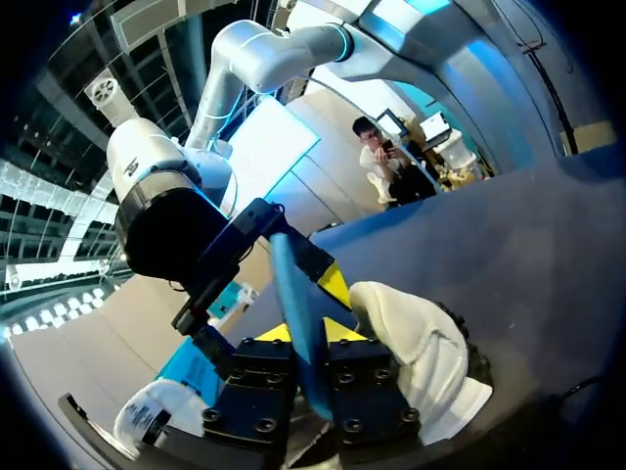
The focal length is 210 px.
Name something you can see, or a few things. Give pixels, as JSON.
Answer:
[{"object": "insole", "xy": [298, 313]}]

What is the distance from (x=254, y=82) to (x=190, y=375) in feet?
2.171

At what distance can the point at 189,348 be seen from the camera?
1.577 ft

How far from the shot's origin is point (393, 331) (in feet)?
0.277

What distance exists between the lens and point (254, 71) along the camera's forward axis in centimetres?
27.5

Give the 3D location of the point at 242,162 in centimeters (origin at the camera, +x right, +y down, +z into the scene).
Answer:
(-65.7, -73.2, 178.8)

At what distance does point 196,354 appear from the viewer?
1.566 ft

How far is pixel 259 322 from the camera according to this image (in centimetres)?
60.1

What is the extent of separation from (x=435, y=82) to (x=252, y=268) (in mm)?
2259

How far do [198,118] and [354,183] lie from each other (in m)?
1.839

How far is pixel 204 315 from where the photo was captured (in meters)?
0.149

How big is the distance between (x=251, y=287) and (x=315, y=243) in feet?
5.278

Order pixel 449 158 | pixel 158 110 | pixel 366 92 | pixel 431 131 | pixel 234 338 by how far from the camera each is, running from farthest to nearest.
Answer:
pixel 158 110 > pixel 366 92 > pixel 431 131 > pixel 449 158 > pixel 234 338

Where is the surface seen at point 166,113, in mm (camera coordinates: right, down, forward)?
(-3837, -3348, 3702)

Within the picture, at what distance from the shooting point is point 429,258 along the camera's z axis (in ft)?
0.811

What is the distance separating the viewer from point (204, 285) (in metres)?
0.147

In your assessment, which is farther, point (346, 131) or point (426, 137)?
point (346, 131)

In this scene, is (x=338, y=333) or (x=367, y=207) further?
(x=367, y=207)
